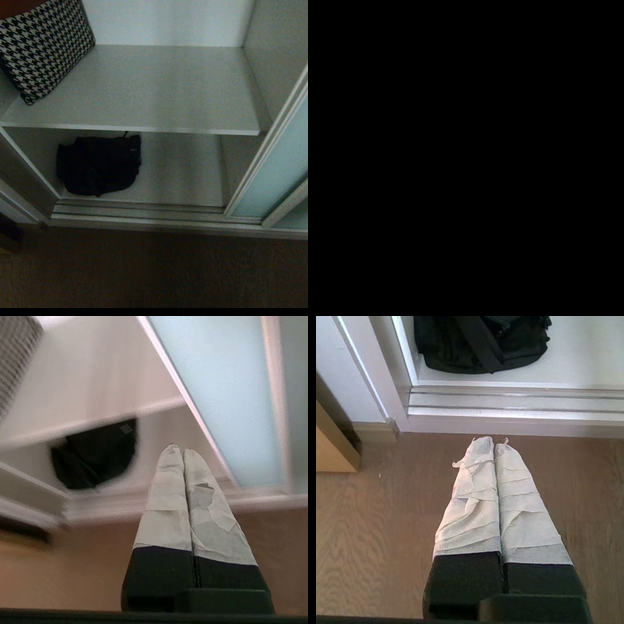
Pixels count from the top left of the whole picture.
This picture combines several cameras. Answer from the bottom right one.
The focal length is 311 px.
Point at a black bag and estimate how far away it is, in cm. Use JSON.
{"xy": [479, 324], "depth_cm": 70.7}
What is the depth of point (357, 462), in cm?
76.6
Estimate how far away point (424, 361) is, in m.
0.823
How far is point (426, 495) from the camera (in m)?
0.757
